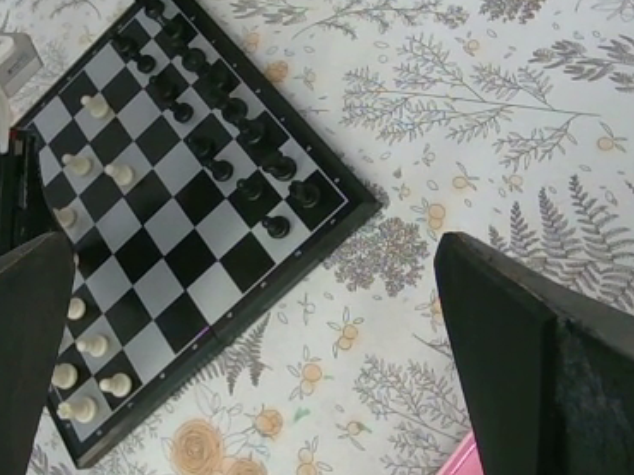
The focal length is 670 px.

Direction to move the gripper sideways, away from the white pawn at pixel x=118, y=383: right.
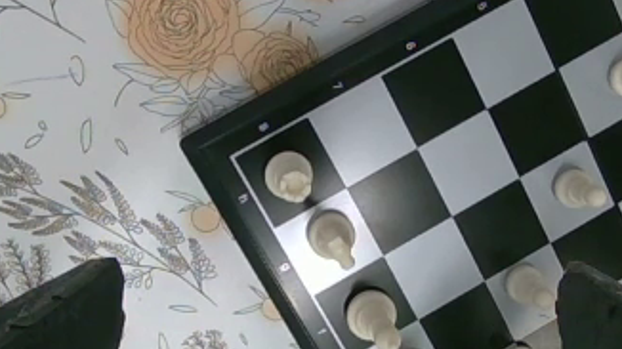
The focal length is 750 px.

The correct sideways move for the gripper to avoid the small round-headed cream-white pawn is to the right.
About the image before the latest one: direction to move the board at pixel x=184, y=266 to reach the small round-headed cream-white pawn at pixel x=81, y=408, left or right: left
